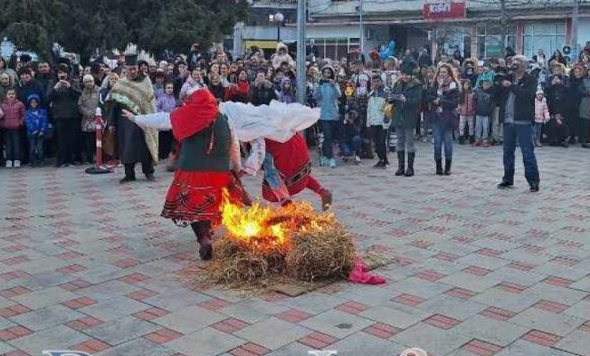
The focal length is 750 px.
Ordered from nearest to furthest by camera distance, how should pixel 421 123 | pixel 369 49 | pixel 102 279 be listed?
pixel 102 279, pixel 421 123, pixel 369 49

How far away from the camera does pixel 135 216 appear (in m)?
8.74

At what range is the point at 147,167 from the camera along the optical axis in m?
11.4

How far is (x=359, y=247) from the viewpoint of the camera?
7.38m

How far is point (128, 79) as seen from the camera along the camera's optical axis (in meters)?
11.5

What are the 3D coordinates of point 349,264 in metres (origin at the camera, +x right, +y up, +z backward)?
(0.45, -0.71, -6.26)

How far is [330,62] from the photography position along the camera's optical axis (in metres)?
16.7

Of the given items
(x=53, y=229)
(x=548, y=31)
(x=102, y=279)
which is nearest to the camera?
(x=102, y=279)

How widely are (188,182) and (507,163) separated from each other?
574cm

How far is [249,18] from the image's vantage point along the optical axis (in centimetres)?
2459

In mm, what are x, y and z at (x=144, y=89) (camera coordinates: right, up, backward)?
(-2346, 1380, -11596)

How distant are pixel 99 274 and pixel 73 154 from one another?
7.41m

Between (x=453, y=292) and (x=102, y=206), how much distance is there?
4.93 meters

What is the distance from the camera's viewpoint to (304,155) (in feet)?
26.9

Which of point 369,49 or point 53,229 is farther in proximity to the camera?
point 369,49

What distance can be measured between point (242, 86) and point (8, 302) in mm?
4224

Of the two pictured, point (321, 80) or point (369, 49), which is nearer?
point (321, 80)

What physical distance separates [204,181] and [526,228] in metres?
3.74

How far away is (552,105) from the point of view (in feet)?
55.8

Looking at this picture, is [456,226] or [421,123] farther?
[421,123]

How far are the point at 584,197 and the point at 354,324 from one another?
6327 millimetres

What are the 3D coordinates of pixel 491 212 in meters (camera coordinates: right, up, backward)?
(2.37, -0.41, -9.26)

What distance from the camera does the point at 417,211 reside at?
9.25 m
